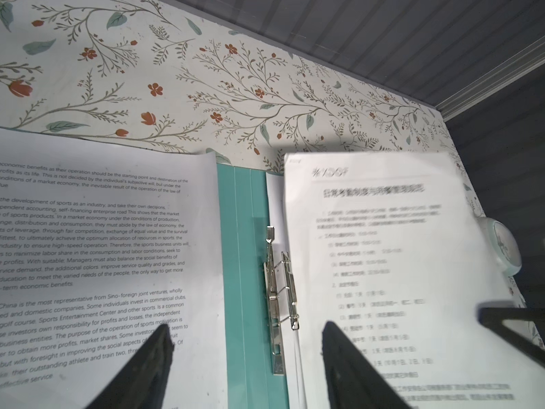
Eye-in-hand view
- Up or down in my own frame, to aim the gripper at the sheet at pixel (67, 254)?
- Down.
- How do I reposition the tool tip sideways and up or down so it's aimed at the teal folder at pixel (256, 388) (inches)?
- 0.4 inches right / 5.6 inches down.
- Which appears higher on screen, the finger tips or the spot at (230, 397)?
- The finger tips.
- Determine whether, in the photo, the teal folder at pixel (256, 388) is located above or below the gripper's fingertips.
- Below.
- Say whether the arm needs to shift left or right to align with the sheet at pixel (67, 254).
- Left.
